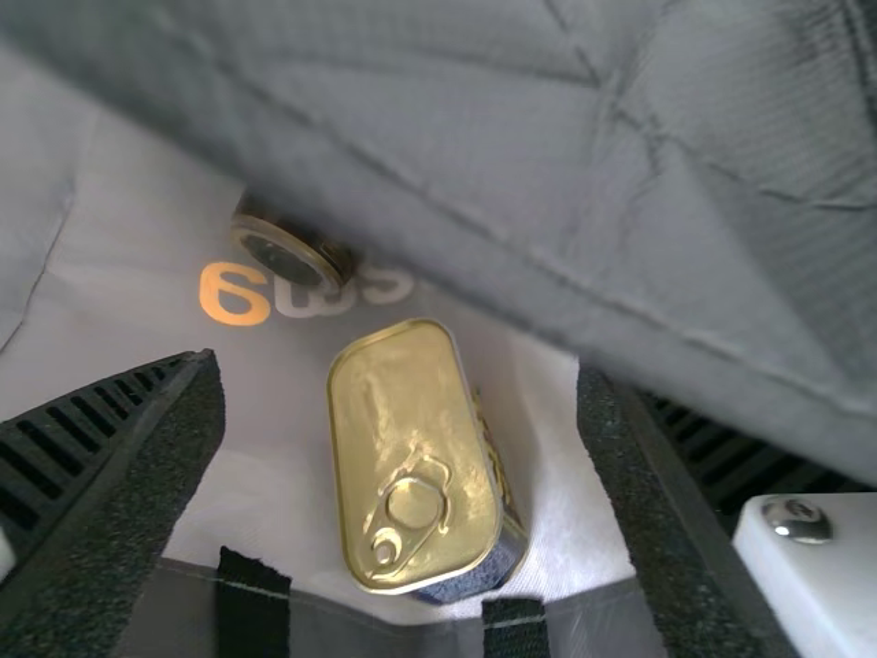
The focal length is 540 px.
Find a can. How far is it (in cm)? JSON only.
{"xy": [433, 533], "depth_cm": 17.8}
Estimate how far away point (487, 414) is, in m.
0.25
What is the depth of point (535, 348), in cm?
26.0
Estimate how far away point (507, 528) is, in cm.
19.1
